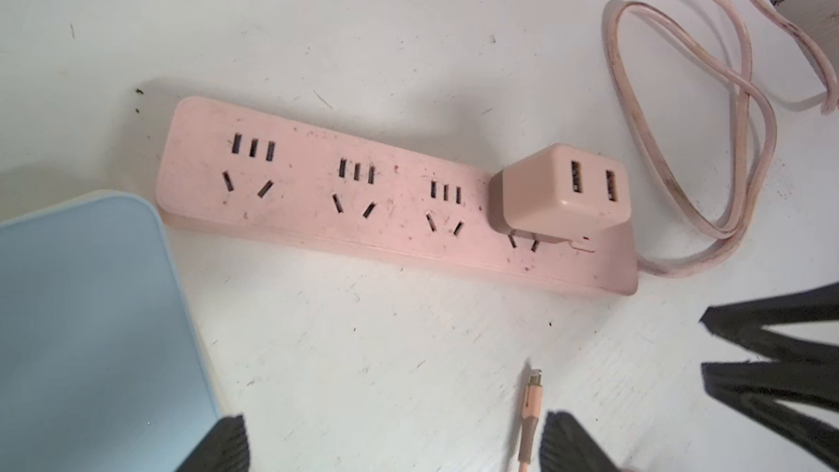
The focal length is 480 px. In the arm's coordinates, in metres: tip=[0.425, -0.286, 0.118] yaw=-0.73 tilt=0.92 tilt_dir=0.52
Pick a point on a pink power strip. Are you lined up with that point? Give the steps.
Pink power strip: pixel (258, 177)
Spot straight below the gripper: (293, 409)
Error right in the image ≈ -0.026 m
Error up in the image ≈ 0.076 m
Image right, in the arm's axes = (cos(yaw), sin(yaw)) = (cos(-0.73), sin(-0.73)) = (0.745, -0.667)
Image up, in the arm's axes = (-sin(yaw), cos(yaw)) = (0.667, 0.745)
Move = error right × image right + error up × image up = -0.026 × (0.745, -0.667) + 0.076 × (0.667, 0.745) = (0.031, 0.074) m
Goal = tip + move = (0.425, -0.286) + (0.031, 0.074) = (0.456, -0.212) m
Distance to move = √(0.031² + 0.074²) = 0.080 m
Lined up (within 0.02 m)? 0.080 ≥ 0.02, so no
